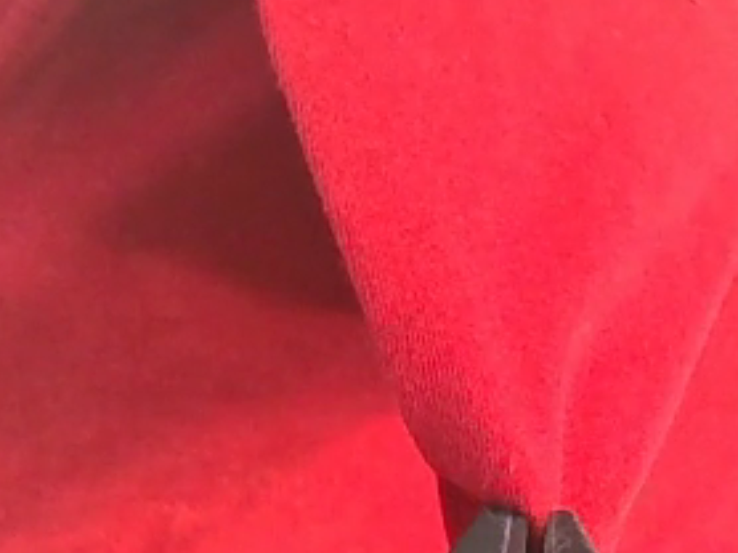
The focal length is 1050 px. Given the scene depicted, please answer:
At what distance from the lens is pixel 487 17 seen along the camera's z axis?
228 mm

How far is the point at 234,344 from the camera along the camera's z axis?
0.23 metres

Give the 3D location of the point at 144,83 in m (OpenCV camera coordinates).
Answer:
(-0.041, -0.035, 0.208)

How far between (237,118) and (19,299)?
0.05m

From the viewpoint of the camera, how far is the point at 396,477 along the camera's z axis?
266mm

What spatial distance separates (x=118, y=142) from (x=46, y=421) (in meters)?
0.06

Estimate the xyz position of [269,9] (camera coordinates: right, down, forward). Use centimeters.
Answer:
(-1.7, -4.8, 20.2)

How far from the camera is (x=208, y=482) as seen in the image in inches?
9.29

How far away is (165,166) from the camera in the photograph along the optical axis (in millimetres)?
213

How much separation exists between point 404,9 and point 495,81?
2.4cm

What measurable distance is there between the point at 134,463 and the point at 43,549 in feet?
0.08

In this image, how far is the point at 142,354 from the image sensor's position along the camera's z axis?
0.22m

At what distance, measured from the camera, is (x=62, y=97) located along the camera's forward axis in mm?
202

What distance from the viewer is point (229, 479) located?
239mm

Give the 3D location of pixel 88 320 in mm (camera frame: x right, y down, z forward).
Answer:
(-53, 9, 213)

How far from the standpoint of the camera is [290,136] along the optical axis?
0.733 feet
